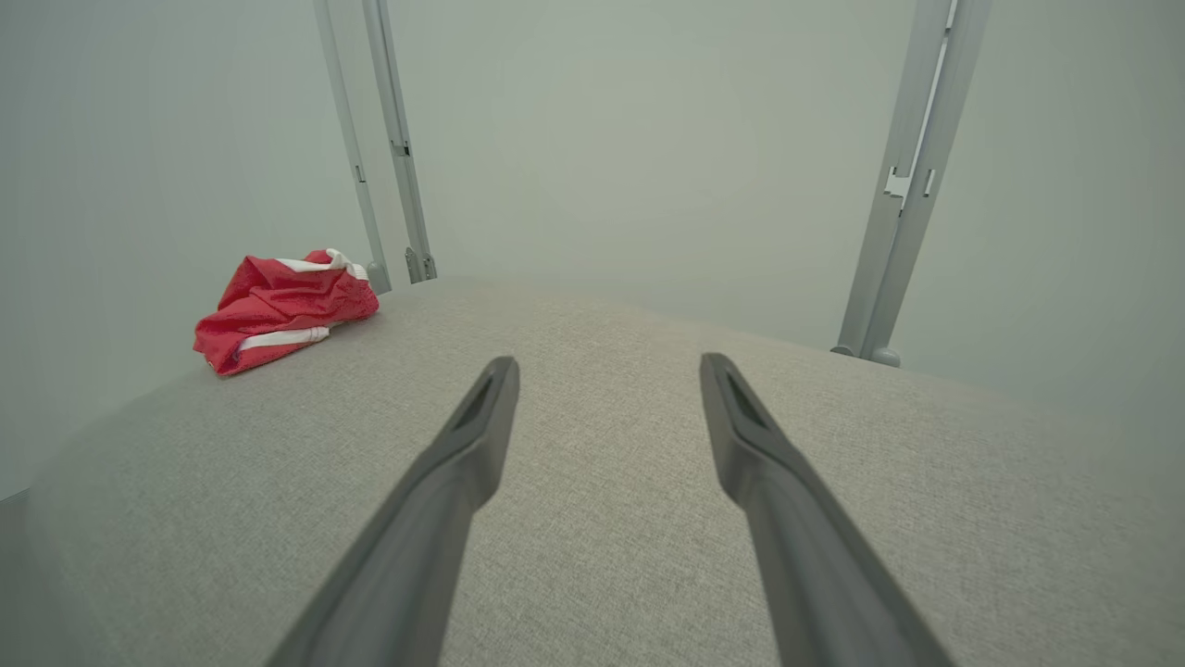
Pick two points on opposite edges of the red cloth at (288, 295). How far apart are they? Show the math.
Physical size ≈ 15.8 cm
Edges: (196, 335), (347, 271)
Size in pixels = √((347 - 196)² + (335 - 271)²) = 164 px
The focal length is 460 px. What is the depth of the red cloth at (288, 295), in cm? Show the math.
Distance from the camera = focal length × physical size / size in pixels = 460 × 15.8 / 164 = 44.3 cm
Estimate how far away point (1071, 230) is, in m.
0.513
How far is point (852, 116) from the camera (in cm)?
58.9
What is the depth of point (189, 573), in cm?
25.5
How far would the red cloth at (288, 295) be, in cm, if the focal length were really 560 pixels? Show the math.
Distance from the camera = focal length × physical size / size in pixels = 560 × 15.8 / 164 = 54.0 cm
